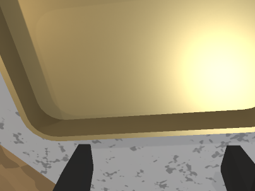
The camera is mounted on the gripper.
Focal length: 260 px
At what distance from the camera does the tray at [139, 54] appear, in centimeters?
I'd say 18.2 centimeters.

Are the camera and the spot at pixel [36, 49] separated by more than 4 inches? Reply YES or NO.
YES.

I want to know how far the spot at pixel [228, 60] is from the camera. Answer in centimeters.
Its depth is about 18.1 centimeters.

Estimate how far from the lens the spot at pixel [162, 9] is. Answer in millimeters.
Depth: 164 millimeters.

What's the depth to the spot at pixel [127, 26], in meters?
Approximately 0.172 meters.

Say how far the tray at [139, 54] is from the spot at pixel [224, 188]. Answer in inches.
They're about 6.8 inches apart.

